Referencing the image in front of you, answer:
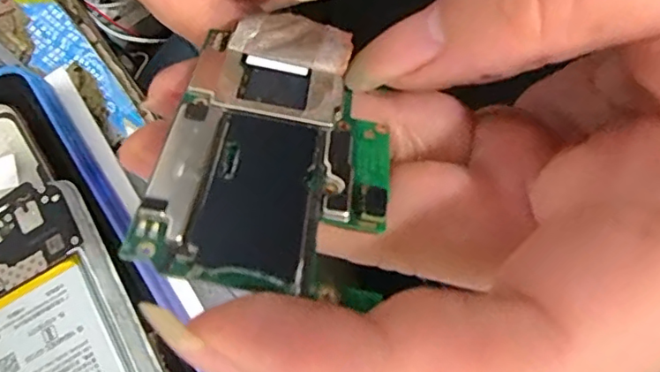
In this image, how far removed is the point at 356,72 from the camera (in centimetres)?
11.1

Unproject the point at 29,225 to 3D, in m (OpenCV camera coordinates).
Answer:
(-0.098, 0.013, 0.170)

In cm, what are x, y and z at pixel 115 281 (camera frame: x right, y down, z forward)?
(-6.8, 3.0, 16.7)

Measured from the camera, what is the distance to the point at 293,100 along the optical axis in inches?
4.21

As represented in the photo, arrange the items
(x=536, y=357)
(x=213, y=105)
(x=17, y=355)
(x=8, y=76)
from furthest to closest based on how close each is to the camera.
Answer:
(x=8, y=76) → (x=17, y=355) → (x=213, y=105) → (x=536, y=357)

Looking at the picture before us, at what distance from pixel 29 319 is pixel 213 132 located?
11.1 centimetres

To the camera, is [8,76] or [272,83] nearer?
[272,83]

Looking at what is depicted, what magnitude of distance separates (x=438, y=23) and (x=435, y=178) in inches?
1.13

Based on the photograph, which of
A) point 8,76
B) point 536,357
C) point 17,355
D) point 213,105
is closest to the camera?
point 536,357

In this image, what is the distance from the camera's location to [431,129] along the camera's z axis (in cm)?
11.4

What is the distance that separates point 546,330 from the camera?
7.1 cm

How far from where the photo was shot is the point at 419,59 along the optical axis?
0.340ft

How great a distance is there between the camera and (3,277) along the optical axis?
0.546 feet

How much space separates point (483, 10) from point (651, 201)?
0.134 ft

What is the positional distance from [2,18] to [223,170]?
0.614 feet

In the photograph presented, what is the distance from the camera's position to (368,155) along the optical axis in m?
0.10

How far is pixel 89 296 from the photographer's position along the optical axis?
0.17 m

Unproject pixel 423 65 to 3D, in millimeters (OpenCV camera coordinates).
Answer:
(17, -22, 104)

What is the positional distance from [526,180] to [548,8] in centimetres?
3.0

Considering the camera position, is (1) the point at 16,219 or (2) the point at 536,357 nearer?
(2) the point at 536,357

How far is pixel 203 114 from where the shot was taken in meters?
0.10

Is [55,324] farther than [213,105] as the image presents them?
Yes

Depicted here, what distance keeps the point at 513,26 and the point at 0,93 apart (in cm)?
17.5
